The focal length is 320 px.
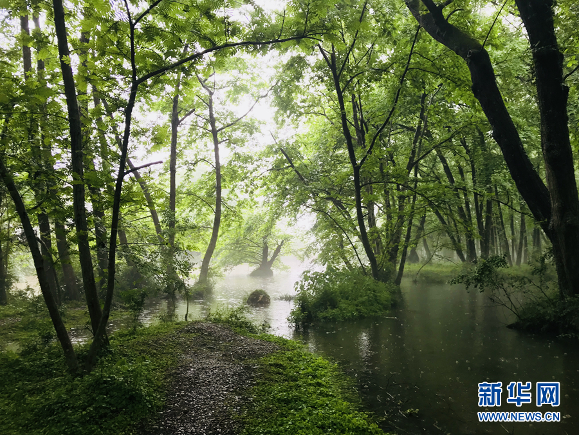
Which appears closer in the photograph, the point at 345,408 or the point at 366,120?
the point at 345,408

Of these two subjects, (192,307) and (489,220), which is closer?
(192,307)

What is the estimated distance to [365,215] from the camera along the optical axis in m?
11.8

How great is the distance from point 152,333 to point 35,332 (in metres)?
2.88

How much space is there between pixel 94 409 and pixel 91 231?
2.14 meters

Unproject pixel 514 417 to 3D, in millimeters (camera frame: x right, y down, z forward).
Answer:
(2749, 2432, 3949)

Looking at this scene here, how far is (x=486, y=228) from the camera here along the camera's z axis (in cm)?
1564

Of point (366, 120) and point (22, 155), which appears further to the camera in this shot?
point (366, 120)

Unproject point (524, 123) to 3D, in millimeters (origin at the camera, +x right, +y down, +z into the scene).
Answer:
(8490, -3391, 11695)

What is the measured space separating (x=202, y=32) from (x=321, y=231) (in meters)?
10.0

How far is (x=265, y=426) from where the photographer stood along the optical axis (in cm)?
340

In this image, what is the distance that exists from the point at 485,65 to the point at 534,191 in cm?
257

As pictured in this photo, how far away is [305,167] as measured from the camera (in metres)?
12.4

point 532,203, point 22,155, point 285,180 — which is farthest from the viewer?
point 285,180

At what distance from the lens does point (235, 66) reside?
16.2m

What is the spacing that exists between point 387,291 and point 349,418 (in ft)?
24.9

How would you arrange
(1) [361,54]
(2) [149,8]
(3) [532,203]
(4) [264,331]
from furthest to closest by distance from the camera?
(1) [361,54]
(4) [264,331]
(3) [532,203]
(2) [149,8]

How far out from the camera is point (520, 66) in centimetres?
1160

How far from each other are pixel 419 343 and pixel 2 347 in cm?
831

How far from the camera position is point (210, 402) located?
3.87 metres

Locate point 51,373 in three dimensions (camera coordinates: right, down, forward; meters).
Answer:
(-3.17, 2.07, 4.30)

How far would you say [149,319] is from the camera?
919 centimetres

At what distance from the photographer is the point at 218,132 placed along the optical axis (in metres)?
17.1
